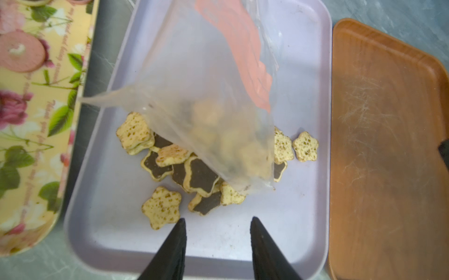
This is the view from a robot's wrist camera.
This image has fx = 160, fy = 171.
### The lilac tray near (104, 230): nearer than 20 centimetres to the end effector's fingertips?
yes

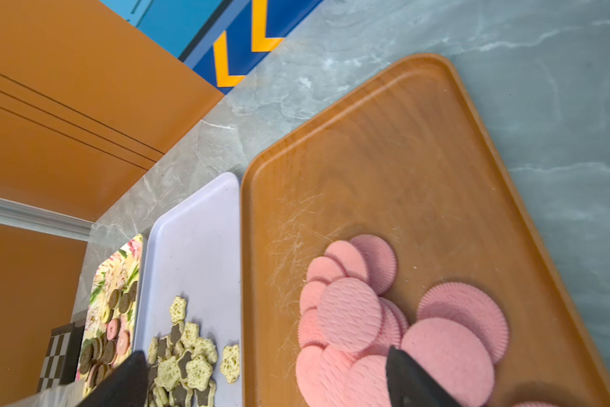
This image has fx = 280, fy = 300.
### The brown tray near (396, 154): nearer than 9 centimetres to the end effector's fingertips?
no

